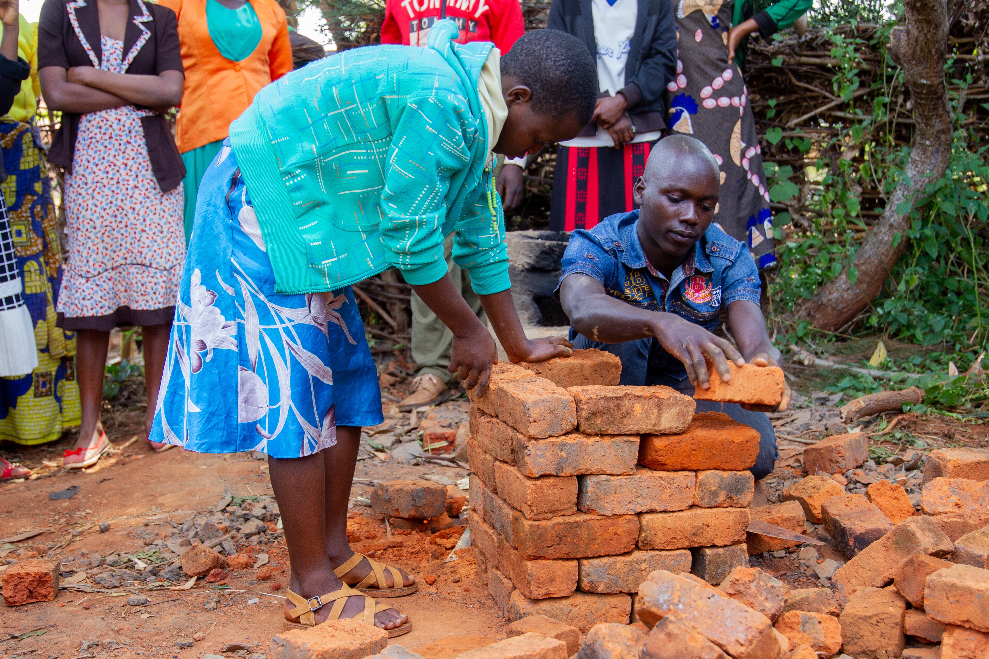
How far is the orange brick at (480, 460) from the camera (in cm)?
266.4
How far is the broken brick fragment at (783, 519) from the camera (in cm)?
279.9
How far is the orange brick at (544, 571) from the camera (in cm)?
218.0
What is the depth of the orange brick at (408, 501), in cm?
309.0
